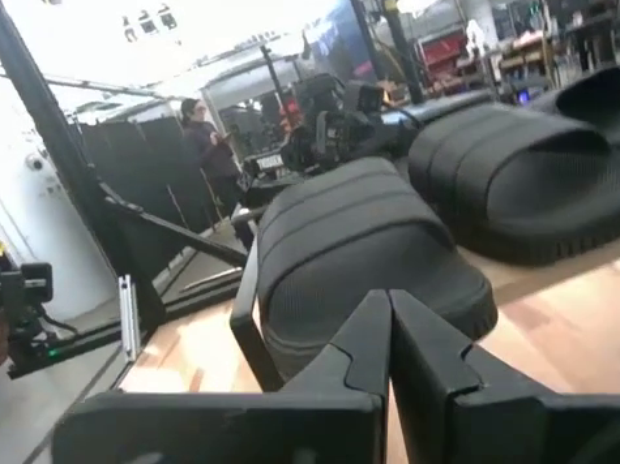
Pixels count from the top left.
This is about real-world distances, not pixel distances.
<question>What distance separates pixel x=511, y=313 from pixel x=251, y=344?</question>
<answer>approximately 0.299 meters</answer>
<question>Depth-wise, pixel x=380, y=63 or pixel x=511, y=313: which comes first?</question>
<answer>pixel x=511, y=313</answer>
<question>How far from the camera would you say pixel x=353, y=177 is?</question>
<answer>approximately 0.249 meters</answer>
